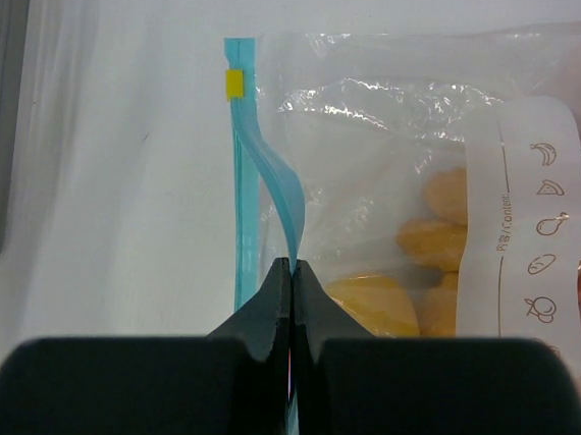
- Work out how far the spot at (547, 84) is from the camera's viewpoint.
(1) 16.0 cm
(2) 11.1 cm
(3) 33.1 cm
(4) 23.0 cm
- (4)
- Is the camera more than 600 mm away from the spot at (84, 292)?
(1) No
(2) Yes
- (1)
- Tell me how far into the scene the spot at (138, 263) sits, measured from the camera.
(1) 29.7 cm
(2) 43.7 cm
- (1)
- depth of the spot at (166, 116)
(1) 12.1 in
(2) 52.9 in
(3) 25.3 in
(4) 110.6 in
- (1)
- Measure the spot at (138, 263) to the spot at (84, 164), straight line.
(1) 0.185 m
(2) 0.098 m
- (2)
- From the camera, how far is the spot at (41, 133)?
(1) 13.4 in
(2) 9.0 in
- (1)
